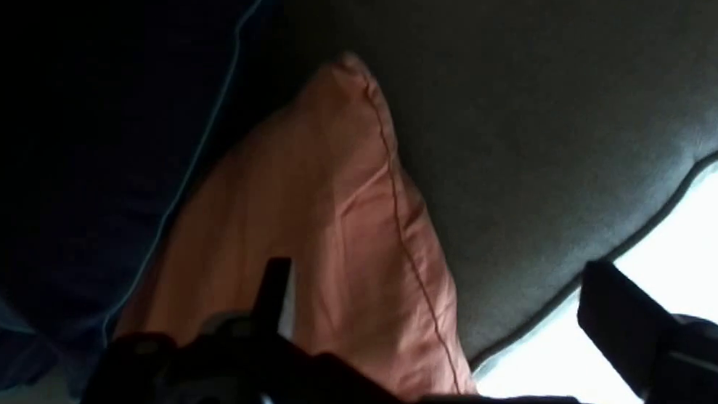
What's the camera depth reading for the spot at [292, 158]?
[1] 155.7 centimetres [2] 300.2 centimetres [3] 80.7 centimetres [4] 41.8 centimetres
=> 4
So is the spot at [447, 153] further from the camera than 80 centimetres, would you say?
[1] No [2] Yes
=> 1
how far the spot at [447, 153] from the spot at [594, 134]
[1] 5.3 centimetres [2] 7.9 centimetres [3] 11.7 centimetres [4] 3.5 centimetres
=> 3
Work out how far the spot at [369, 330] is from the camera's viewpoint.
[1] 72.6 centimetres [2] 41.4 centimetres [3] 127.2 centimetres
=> 2
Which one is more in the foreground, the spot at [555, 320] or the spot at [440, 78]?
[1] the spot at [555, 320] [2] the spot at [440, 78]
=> 2
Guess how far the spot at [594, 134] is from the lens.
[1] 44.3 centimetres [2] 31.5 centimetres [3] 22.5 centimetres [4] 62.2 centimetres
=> 1
